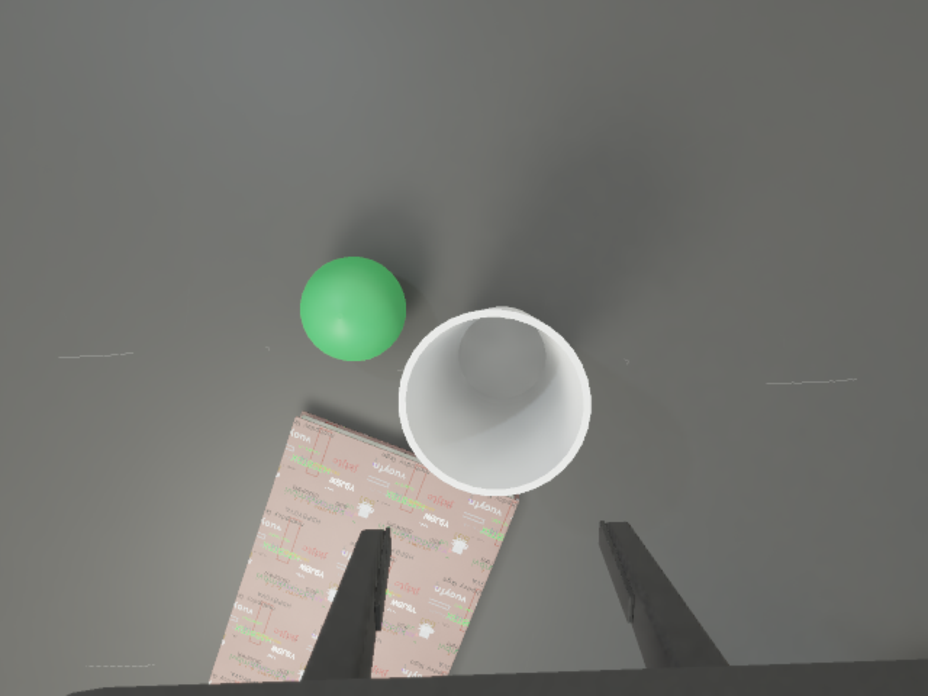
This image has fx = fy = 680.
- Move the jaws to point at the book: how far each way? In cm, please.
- left 9.0 cm, down 13.4 cm
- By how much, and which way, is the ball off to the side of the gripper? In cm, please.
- left 6.0 cm
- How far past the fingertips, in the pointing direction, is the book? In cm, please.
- ~20.6 cm
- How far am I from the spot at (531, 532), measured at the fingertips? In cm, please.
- ~24.7 cm
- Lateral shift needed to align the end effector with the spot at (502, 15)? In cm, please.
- right 1.9 cm
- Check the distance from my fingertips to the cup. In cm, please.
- ~21.3 cm
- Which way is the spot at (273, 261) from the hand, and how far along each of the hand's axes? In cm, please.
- left 11.4 cm, up 2.8 cm, forward 24.3 cm
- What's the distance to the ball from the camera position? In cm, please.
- ~34.0 cm
